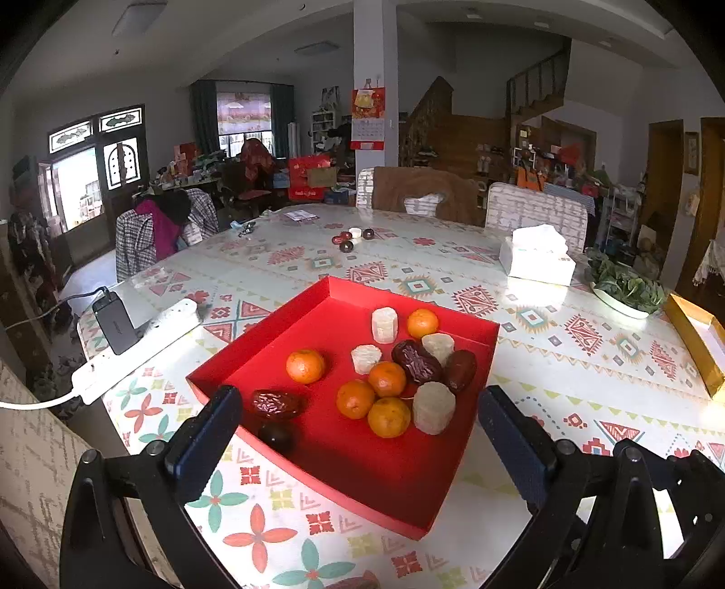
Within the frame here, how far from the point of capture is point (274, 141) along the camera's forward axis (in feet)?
17.320

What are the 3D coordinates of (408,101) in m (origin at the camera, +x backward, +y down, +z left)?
(-3.682, -3.387, -0.788)

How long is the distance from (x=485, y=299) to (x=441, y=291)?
0.228 feet

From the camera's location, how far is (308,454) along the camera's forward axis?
190mm

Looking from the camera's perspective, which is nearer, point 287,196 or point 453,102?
point 287,196

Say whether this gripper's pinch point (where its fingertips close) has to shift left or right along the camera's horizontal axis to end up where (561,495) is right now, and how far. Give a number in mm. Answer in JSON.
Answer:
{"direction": "right", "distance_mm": 50}

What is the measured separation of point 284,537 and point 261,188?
147.41 inches

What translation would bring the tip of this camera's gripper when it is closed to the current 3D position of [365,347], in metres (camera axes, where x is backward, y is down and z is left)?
(-0.142, 0.006, -0.005)

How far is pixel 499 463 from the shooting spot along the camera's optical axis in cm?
17.6

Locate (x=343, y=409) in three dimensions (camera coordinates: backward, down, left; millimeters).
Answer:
(-208, 82, 14)

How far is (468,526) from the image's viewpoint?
13.6 cm

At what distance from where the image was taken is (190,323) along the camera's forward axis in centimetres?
32.2

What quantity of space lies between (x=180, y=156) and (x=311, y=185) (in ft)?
7.664

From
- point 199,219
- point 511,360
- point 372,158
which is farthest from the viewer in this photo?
point 372,158

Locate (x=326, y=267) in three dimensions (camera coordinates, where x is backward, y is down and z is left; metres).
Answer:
(-0.478, -0.065, 0.059)

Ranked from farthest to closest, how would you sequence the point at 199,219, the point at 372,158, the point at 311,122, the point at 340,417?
1. the point at 311,122
2. the point at 372,158
3. the point at 199,219
4. the point at 340,417

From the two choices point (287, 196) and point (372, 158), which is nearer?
point (372, 158)

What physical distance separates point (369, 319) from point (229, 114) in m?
5.981

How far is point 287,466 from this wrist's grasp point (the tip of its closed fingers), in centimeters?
9.4

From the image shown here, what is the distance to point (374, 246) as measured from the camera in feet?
1.845

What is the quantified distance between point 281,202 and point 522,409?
3466 mm

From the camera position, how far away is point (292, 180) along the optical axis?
8.483ft

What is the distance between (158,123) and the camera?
3.011 meters

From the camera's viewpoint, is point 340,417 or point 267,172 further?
point 267,172

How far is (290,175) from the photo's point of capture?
2.566 m

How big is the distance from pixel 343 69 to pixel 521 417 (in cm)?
653.2

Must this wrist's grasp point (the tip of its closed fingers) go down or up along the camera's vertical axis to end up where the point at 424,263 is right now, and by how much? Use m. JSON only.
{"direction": "up", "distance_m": 0.111}
